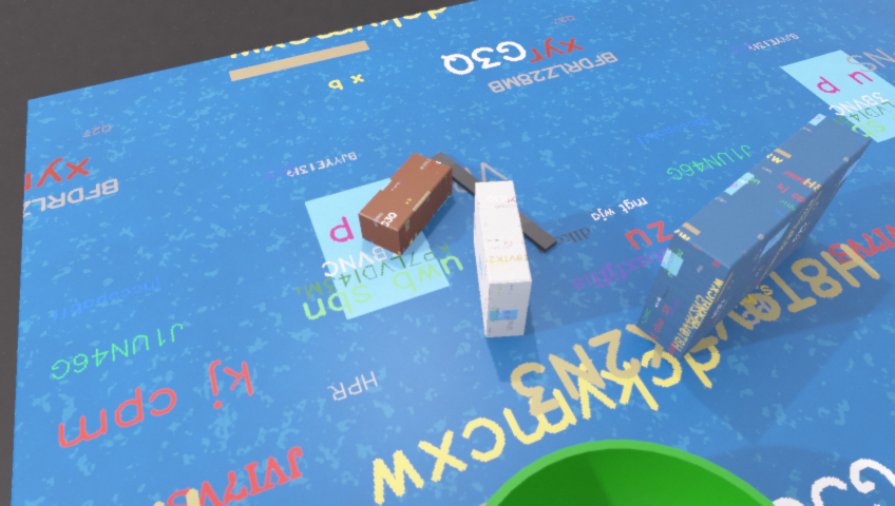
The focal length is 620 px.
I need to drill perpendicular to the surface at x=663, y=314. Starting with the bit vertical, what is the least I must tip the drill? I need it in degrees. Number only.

90

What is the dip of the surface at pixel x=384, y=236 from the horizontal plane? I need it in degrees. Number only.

90

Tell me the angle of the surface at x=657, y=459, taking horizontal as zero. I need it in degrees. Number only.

83

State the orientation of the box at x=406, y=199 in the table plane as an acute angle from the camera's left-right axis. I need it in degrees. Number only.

60

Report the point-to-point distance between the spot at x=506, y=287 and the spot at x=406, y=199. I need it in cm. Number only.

9.9

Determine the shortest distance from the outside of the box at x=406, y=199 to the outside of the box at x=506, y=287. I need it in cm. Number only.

3.2

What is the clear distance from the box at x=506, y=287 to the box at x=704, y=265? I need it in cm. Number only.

6.2

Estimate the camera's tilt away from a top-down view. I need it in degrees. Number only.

40

